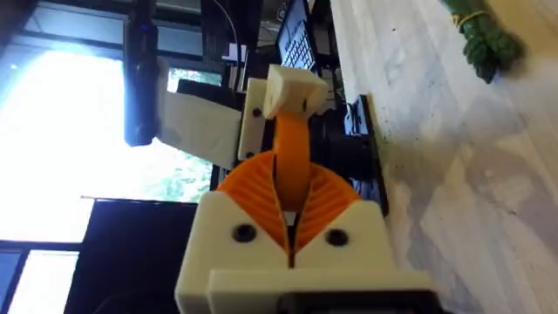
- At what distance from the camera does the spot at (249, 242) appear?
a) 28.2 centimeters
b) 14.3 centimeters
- b
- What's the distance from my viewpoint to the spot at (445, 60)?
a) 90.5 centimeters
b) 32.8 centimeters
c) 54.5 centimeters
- b
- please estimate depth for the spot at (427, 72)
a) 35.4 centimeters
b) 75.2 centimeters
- a
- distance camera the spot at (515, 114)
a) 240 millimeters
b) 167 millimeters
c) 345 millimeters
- a
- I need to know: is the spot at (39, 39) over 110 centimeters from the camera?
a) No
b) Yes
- b
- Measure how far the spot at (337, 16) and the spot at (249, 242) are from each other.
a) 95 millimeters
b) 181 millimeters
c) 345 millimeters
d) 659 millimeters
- d
